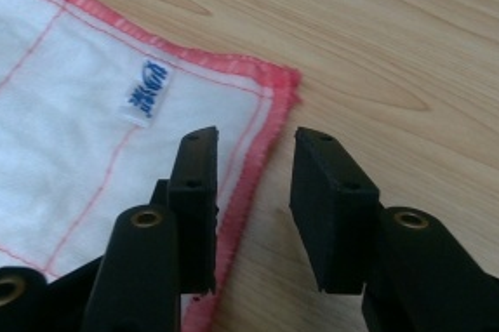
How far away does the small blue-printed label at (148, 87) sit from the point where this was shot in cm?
14.3
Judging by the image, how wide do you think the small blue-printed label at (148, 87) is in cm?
1.2
